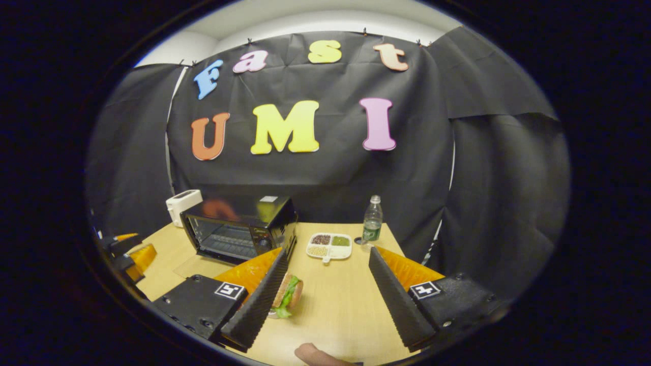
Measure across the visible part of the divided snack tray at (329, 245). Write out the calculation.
Physical size ≈ 16.6 cm
Edge pixels: (306, 247), (352, 247)
Size in pixels = 352 − 306 = 46 px
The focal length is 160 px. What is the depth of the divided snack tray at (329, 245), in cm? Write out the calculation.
Distance = focal length × physical size ÷ size in pixels = 160 × 16.6 ÷ 46 = 57.7 cm
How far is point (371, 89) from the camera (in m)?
0.691
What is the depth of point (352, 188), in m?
0.814
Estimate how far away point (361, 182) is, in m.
0.806
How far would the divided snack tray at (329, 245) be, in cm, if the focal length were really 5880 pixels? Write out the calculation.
Distance = focal length × physical size ÷ size in pixels = 5880 × 16.6 ÷ 46 = 2121.9 cm
